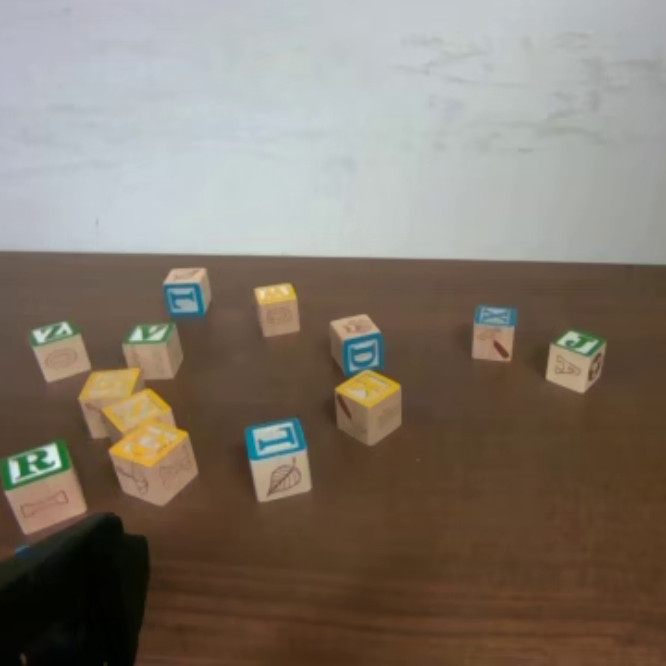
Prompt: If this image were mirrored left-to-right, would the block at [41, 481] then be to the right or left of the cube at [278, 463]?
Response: right

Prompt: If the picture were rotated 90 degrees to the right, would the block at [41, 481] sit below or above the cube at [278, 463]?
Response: above

